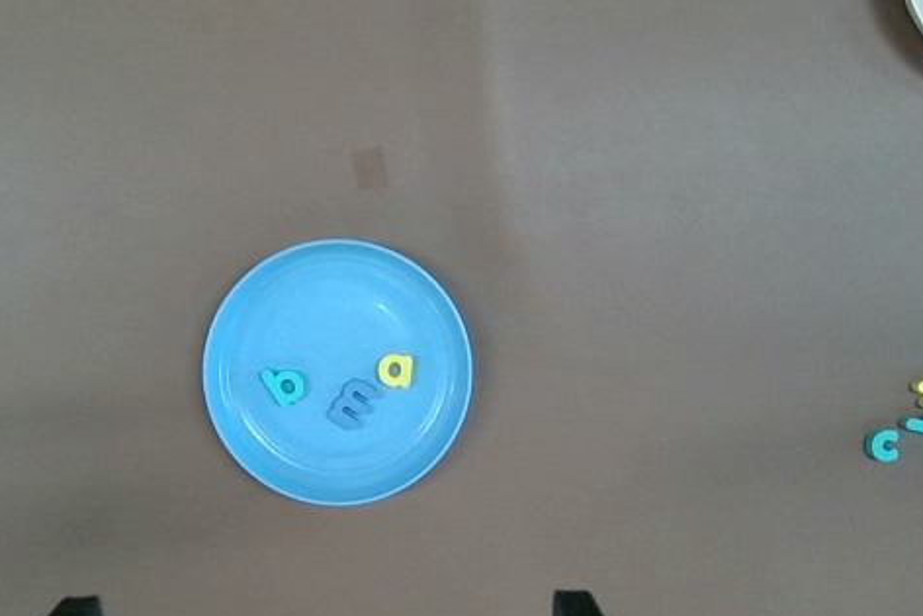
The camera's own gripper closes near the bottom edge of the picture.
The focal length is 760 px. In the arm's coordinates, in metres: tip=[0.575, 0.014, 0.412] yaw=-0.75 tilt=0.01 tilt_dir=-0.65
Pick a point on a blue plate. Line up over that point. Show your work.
Blue plate: pixel (331, 421)
Going straight down, the gripper lands at: (359, 356)
Gap right in the picture ≈ -0.022 m
Gap up in the picture ≈ -0.049 m
Picture right, in the arm's axes = (cos(yaw), sin(yaw)) = (cos(-0.75), sin(-0.75)) = (0.732, -0.682)
Picture up, in the arm's axes = (-sin(yaw), cos(yaw)) = (0.682, 0.732)
Move = gap right * picture right + gap up * picture up = -0.022 * (0.732, -0.682) + (-0.049) * (0.682, 0.732) = (-0.050, -0.021) m
Target = tip + move = (0.575, 0.014) + (-0.050, -0.021) = (0.525, -0.007) m
Length of the move = sqrt((-0.050)^2 + (-0.021)^2) = 0.054 m
Lined up before moving (within 0.02 m)? 0.054 >= 0.02, so no
